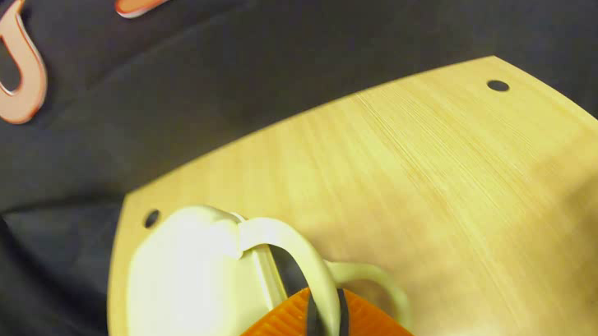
the pale wooden table located at (460, 209) distance from lens	12.6 in.
point (539, 273) distance from lens	8.0 in.
point (531, 66) distance from lens	19.2 in.
